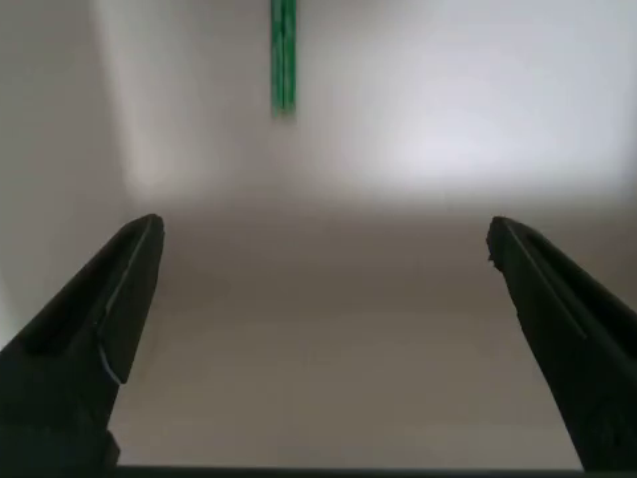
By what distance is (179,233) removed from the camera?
298mm

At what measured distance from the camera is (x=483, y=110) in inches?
10.32

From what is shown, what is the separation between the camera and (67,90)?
210 millimetres

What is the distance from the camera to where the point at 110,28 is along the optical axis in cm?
24.7

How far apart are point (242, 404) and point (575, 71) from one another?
25.8 cm

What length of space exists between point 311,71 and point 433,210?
0.117 metres

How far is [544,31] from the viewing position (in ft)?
0.808

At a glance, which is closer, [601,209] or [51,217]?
[51,217]

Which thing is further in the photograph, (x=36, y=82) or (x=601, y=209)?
(x=601, y=209)

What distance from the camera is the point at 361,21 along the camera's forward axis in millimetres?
248

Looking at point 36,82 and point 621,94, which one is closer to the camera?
point 36,82

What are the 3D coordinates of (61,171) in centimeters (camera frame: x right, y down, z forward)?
(-12.5, -3.3, 20.6)

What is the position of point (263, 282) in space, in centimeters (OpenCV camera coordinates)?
(-3.7, 2.9, 29.4)

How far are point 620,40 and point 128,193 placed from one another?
0.299 metres

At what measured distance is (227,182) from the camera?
0.933 feet

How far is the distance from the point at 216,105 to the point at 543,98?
0.631 feet

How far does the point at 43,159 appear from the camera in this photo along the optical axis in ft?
0.632

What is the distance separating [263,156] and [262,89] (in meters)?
0.041

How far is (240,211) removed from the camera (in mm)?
293

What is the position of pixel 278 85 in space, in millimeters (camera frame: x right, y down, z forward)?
(-24, -90, 257)
